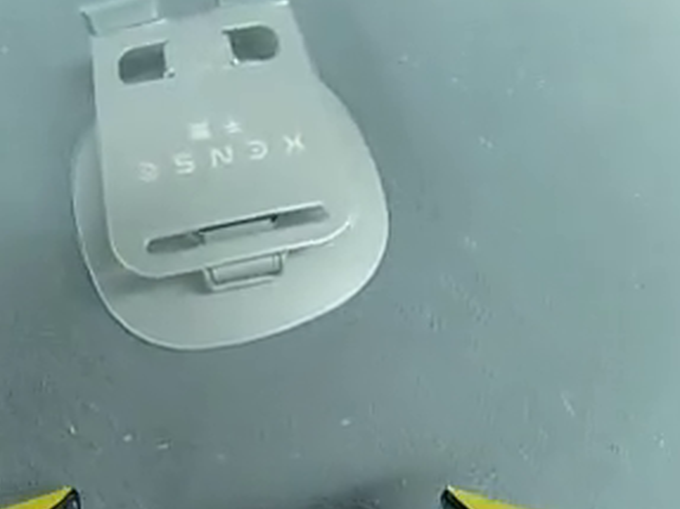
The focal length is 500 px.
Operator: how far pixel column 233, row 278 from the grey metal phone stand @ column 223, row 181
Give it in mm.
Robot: 25
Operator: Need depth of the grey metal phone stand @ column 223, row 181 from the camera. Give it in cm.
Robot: 12
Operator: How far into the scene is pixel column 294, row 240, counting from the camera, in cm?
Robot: 11
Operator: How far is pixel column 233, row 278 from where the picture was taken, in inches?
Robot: 5
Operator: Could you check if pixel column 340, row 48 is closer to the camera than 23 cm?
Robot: Yes
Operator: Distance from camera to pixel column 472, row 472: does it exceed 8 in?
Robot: No
